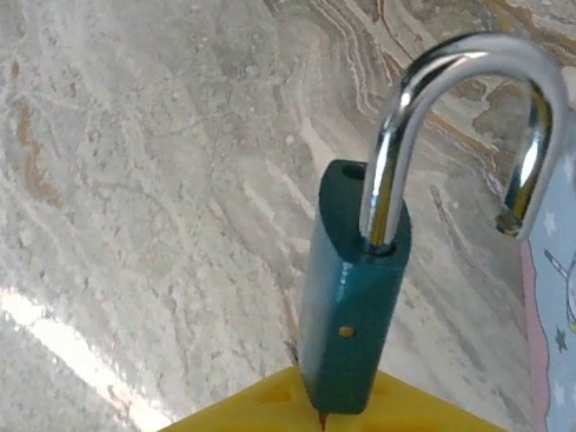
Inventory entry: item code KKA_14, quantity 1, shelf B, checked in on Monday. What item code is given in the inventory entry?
KKA_14
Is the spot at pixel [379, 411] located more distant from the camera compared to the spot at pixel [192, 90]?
no
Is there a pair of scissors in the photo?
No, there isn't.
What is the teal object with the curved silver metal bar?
A padlock
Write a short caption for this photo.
Open teal padlock above a marbled surface
